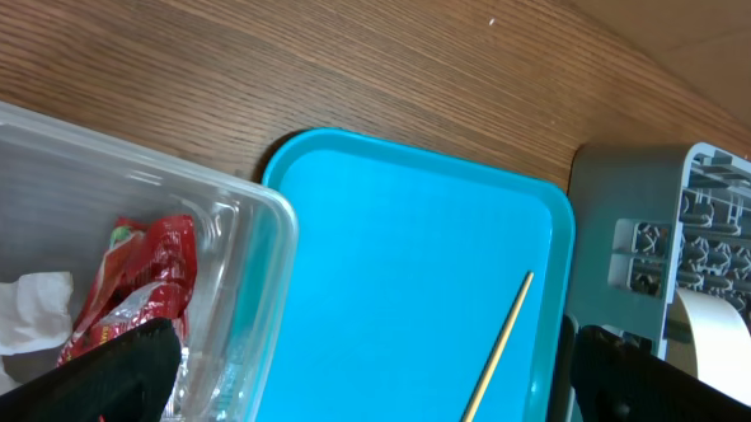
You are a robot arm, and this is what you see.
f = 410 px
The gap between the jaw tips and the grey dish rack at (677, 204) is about 0.341 m.
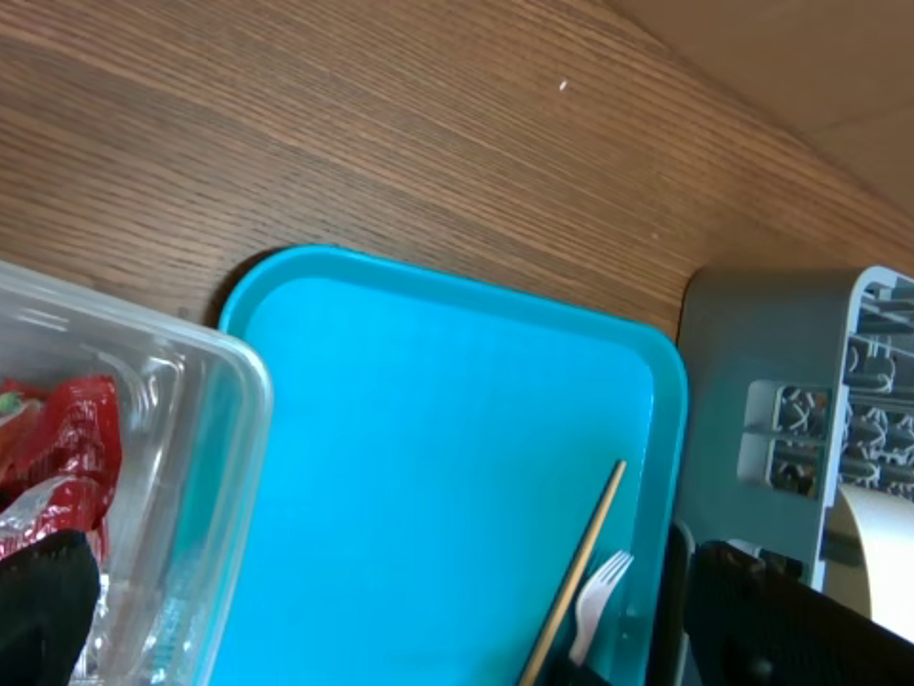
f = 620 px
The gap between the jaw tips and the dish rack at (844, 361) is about 0.340 m.
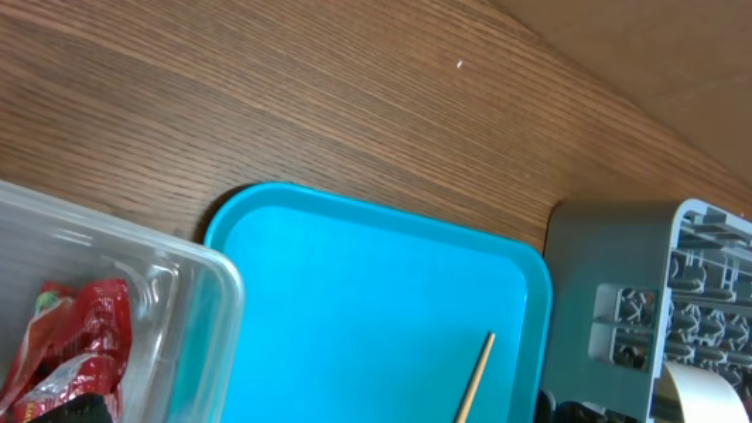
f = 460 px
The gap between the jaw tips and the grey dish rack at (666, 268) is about 0.341 m.
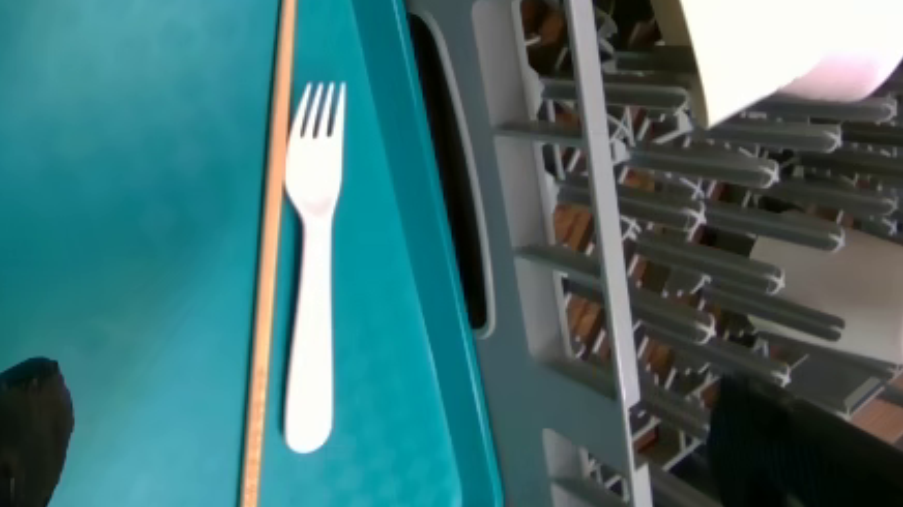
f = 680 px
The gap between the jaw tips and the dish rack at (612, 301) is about 0.166 m.
